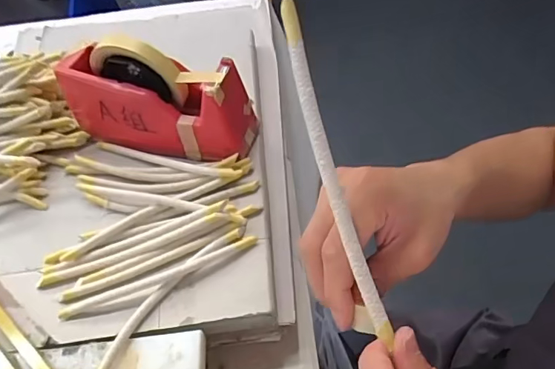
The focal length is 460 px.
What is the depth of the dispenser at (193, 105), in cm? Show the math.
Edge pixels: (56, 80), (257, 118)
True size: about 22.5 cm
Size in pixels = sqrt((257 - 56)^2 + (118 - 80)^2) = 205 px
Distance = focal length * true size / size in pixels = 460 * 22.5 / 205 = 50.5 cm
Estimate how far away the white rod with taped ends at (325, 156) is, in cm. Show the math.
Edge pixels: (281, 1), (383, 342)
True size: about 20.0 cm
Size in pixels = sqrt((383 - 281)^2 + (342 - 1)^2) = 356 px
Distance = focal length * true size / size in pixels = 460 * 20.0 / 356 = 25.8 cm
